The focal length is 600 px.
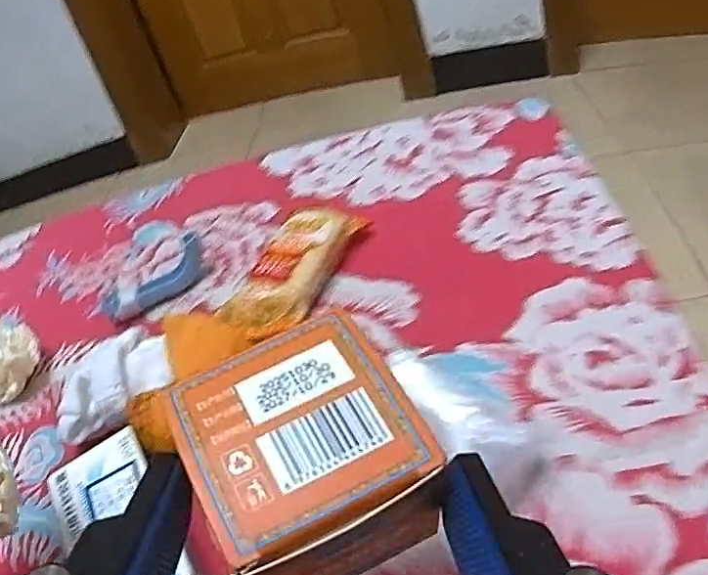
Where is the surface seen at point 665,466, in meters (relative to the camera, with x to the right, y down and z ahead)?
(0.118, 0.065, 0.197)

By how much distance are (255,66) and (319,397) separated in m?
1.99

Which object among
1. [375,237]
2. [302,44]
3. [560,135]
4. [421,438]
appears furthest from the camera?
[302,44]

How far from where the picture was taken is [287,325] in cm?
29.6

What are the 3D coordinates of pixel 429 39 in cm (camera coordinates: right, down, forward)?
(22.7, -72.0, 163.7)

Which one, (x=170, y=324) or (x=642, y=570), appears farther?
(x=170, y=324)

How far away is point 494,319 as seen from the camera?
0.28 meters

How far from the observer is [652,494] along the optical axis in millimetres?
191

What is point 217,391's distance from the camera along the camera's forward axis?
0.384 feet

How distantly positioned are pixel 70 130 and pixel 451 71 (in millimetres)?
1247

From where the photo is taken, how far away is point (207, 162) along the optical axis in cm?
177.9

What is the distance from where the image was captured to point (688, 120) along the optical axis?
4.437 feet

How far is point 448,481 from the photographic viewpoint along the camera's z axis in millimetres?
110

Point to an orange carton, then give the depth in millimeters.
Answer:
[313, 458], 106 millimeters

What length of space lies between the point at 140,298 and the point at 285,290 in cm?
10.2

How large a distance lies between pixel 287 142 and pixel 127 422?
1.55 metres

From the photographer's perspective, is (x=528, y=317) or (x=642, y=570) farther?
(x=528, y=317)

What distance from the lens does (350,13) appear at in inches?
69.50
